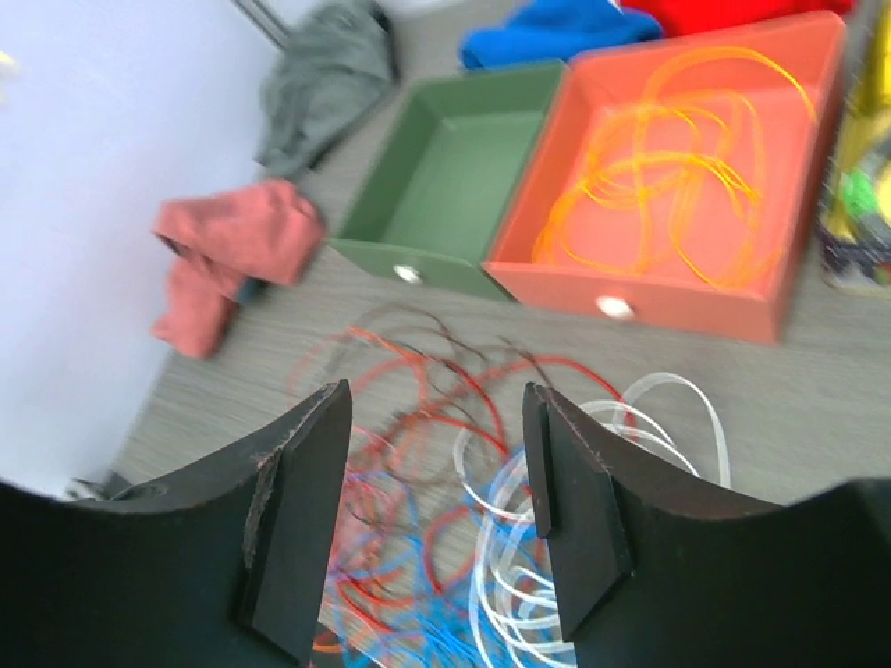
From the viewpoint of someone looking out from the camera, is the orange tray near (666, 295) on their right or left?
right

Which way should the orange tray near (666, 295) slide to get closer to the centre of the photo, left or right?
left

